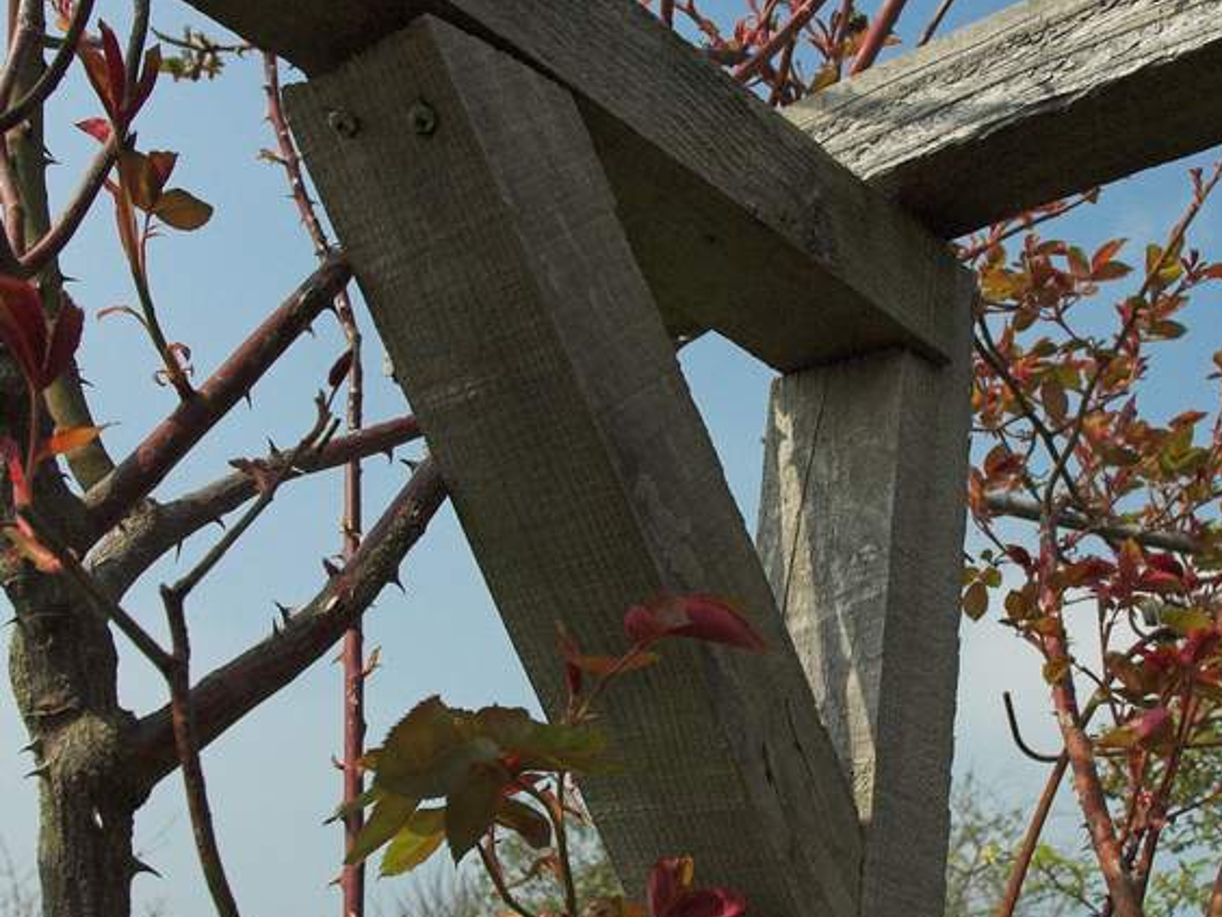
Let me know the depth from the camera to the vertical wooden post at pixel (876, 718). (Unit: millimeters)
1503mm

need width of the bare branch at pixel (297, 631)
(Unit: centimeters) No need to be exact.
3cm

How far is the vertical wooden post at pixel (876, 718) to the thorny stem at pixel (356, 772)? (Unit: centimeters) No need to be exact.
49cm

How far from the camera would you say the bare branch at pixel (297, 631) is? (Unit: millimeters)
1650mm

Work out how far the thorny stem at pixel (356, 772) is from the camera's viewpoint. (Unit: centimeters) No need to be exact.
185cm

